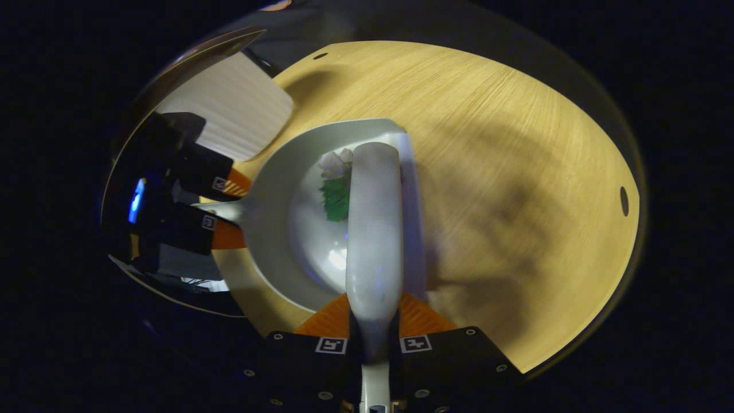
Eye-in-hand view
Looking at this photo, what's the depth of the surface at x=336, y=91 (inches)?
That's 10.0in.
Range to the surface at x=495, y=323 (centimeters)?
Its depth is about 13.0cm.
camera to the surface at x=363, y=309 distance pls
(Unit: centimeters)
Its depth is about 9.7cm.
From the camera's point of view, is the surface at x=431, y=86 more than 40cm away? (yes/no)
No
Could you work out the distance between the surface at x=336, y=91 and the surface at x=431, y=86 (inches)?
The distance is about 6.4in.
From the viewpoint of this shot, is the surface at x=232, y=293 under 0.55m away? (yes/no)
Yes
